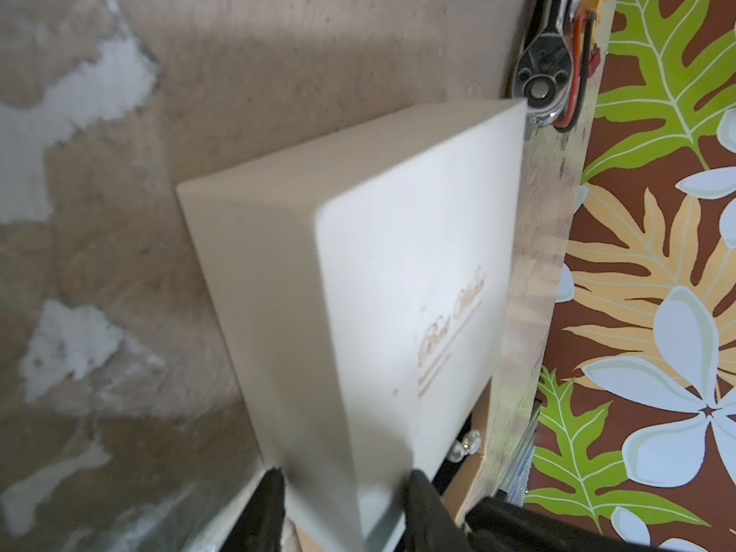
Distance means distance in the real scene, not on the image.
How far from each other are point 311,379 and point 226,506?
0.181 feet

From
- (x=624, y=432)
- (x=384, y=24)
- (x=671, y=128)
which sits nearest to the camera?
(x=384, y=24)

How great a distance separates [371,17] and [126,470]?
0.118 m

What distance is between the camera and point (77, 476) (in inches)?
2.43

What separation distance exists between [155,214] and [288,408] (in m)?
0.043

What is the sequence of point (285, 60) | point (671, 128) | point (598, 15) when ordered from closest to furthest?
point (285, 60)
point (598, 15)
point (671, 128)

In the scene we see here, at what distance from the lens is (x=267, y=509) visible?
0.076m

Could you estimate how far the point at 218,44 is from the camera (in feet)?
0.227

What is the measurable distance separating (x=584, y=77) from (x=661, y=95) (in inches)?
15.35

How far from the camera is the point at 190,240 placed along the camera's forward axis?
7.1 cm

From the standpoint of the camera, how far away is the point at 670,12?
47.5 centimetres

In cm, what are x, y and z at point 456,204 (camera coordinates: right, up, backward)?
(1.9, 1.5, -8.3)

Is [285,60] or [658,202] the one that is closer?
[285,60]

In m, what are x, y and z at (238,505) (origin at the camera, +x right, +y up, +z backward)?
(-0.035, -0.058, -0.096)

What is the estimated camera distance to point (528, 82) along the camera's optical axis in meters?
0.191

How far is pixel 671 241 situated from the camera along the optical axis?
0.496 m

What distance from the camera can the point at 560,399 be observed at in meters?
0.591

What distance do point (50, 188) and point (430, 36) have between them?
12.2cm

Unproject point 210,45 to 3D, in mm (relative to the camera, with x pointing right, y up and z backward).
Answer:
(-30, 40, -68)

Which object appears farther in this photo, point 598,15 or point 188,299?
point 598,15

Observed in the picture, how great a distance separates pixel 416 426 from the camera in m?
0.089

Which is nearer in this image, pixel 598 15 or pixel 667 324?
pixel 598 15
